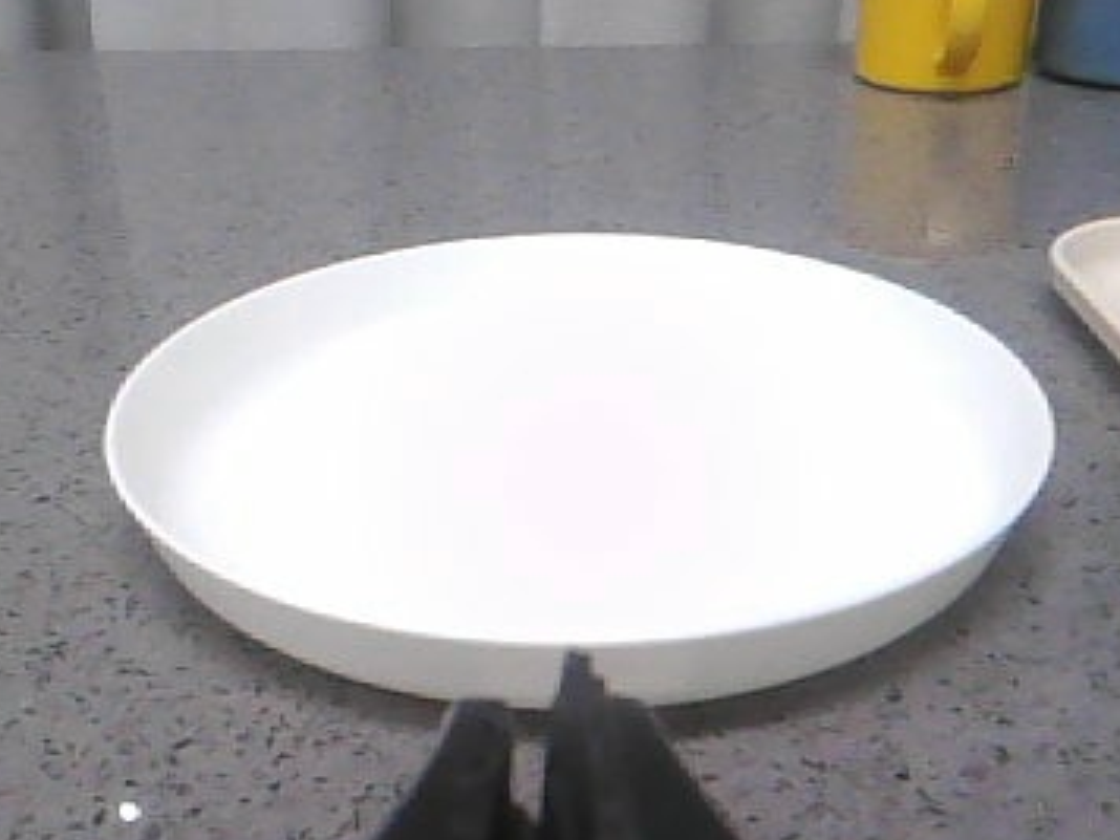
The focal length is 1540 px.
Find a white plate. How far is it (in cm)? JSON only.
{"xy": [580, 448], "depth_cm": 32.8}
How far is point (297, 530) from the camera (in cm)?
29.5
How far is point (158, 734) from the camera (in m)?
0.24
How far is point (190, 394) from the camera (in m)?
0.33
